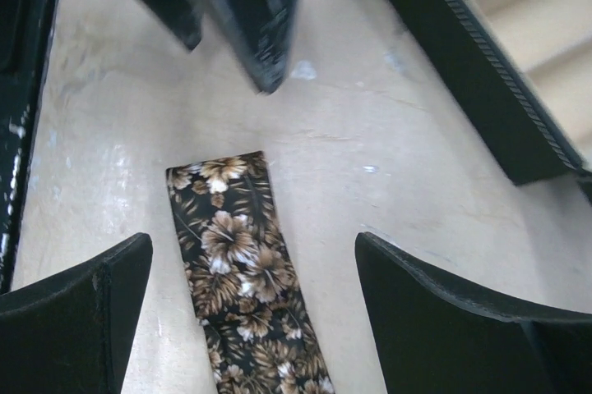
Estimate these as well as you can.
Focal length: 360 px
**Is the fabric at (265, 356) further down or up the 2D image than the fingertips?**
In the 2D image, the fabric at (265, 356) appears further down.

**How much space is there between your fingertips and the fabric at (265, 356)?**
About 8.6cm from the fabric at (265, 356).

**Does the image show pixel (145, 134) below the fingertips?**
No.

